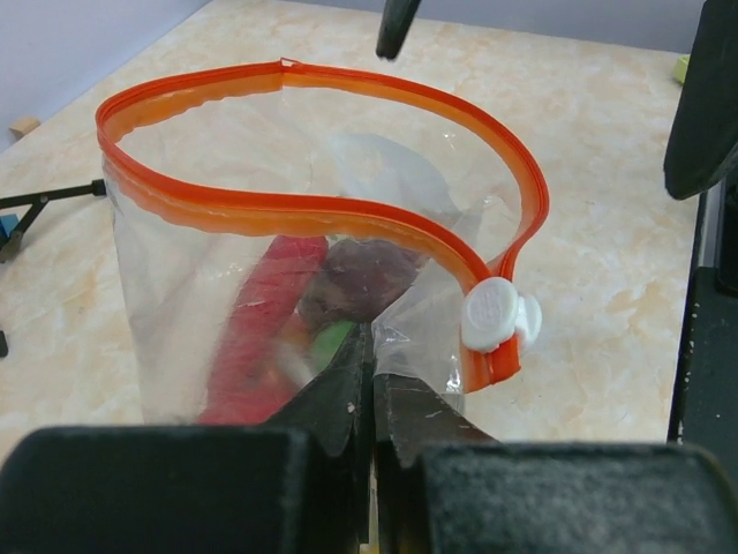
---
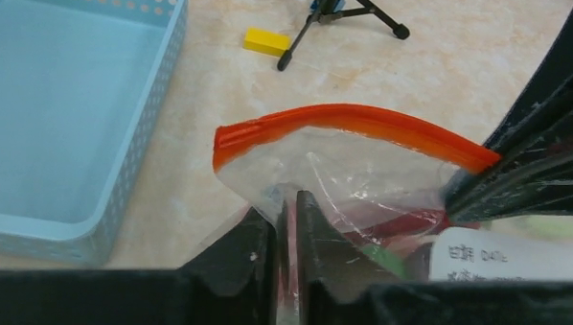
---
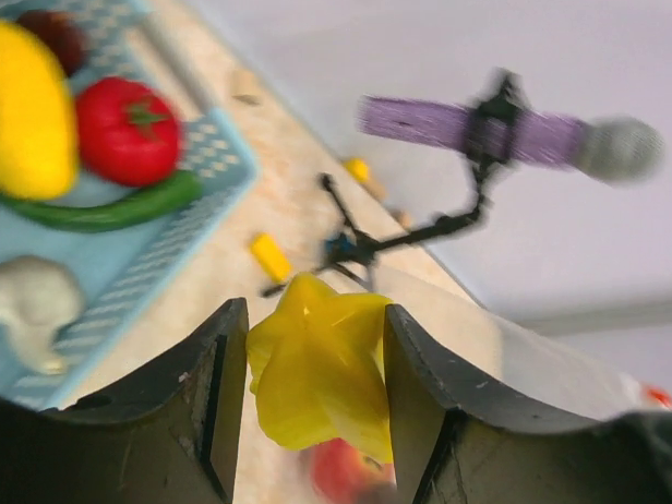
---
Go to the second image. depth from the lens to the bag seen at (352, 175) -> 148 millimeters.
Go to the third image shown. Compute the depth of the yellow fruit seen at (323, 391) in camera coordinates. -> 133 millimeters.
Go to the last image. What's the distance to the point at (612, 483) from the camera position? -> 38 millimeters.
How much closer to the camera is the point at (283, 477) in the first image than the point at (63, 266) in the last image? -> 286 millimeters.
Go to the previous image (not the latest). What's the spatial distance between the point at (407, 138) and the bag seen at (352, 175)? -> 25 millimeters.
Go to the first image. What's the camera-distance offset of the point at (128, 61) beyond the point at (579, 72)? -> 113 millimeters.
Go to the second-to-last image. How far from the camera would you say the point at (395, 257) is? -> 164 millimeters.
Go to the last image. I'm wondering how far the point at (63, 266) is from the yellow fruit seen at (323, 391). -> 264 millimeters.
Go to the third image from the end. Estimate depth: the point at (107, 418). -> 351 millimeters.
